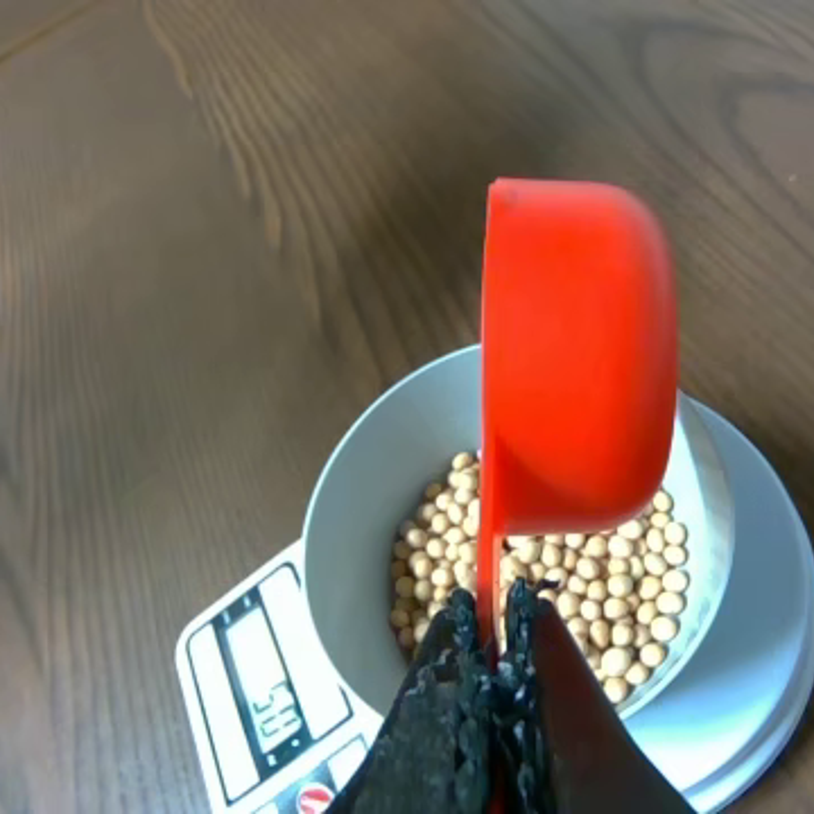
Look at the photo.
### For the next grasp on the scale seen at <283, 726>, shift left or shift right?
Left

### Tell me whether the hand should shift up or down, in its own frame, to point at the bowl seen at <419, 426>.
Down

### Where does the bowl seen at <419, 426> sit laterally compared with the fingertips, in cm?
2 centimetres left

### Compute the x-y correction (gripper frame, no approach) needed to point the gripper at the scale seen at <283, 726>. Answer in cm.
7 centimetres left, then 14 centimetres down

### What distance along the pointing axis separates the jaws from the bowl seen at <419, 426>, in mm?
144 millimetres

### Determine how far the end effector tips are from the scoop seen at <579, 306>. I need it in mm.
51 millimetres

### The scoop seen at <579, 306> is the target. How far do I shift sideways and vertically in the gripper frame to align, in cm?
1 centimetre right, then 4 centimetres up

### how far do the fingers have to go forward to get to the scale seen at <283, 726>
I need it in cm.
11 centimetres

